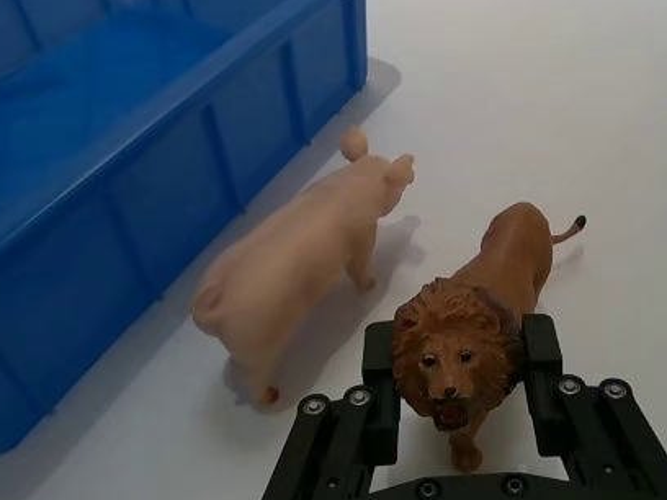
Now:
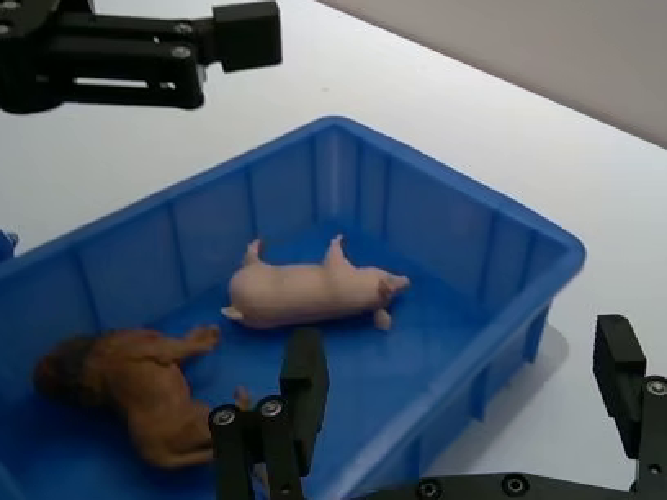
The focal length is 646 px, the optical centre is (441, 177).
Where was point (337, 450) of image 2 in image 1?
hidden
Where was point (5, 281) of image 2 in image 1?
out of view
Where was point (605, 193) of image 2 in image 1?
out of view
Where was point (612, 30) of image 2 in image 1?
out of view
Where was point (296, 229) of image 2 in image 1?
[83, 19]
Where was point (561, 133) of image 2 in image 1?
out of view
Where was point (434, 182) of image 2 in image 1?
out of view
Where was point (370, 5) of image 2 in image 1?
out of view
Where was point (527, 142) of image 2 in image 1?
out of view
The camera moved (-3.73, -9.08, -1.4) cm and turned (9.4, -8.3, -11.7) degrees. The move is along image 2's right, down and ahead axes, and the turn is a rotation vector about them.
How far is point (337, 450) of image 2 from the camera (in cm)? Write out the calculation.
Match in image 1: hidden, so can't triangulate
Depth by eye ≈ 29.2 cm
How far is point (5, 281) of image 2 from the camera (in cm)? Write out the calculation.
Match in image 1: out of view, so can't triangulate
Depth by eye ≈ 26.0 cm
